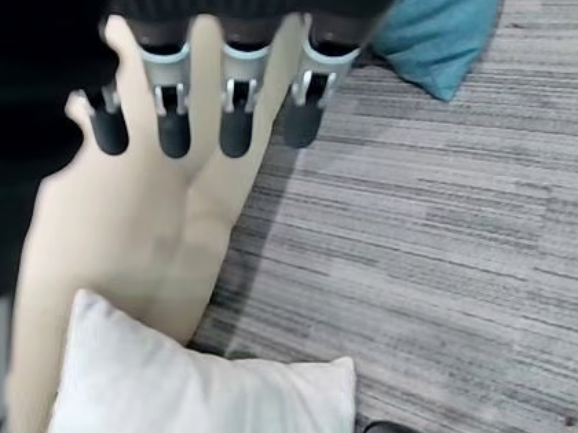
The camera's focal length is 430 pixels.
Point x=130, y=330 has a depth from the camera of 35.0 cm.
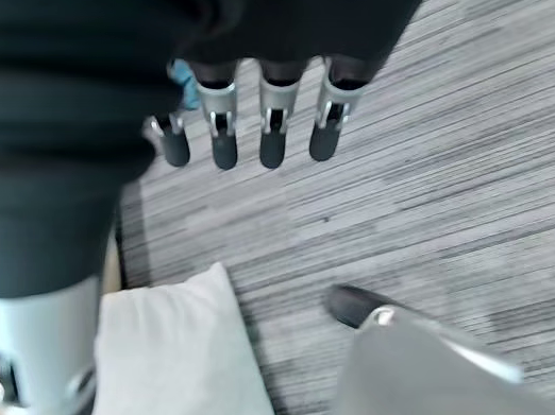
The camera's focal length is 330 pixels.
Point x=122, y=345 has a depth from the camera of 39.9 cm.
